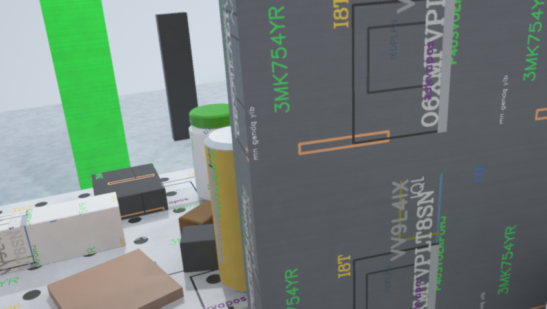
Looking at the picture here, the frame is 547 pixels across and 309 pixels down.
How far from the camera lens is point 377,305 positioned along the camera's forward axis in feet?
0.96

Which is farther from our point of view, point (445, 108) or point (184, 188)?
point (184, 188)

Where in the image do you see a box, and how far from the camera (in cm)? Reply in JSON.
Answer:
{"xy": [133, 190], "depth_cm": 56.1}

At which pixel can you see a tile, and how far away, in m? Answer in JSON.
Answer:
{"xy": [117, 286], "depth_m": 0.419}

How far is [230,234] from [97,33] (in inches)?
73.11

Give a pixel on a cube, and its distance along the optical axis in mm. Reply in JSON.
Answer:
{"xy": [198, 248], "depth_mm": 440}

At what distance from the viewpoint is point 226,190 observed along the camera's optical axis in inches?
14.91

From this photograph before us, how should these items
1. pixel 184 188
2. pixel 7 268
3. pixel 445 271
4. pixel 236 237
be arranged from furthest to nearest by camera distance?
pixel 184 188, pixel 7 268, pixel 236 237, pixel 445 271

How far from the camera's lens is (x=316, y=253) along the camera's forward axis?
0.883 feet

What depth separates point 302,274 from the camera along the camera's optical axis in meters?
0.27

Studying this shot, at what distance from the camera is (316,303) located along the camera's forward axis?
0.28 meters

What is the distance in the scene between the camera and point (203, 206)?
502 millimetres

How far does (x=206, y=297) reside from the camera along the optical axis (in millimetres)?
413

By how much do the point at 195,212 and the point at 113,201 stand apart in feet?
0.27

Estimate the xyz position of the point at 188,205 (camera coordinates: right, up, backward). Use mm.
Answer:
(-100, -60, -579)

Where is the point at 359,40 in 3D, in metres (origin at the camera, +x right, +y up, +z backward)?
(0.041, 0.054, -0.235)

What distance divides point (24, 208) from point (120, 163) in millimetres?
1672

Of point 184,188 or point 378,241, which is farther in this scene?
point 184,188

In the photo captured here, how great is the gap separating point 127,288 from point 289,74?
270 mm

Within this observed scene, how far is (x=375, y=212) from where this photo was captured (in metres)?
0.27
